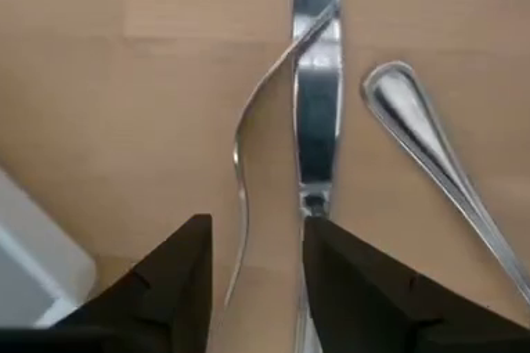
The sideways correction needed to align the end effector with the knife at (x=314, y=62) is 1.1 inches right.
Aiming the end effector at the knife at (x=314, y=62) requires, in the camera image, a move up.
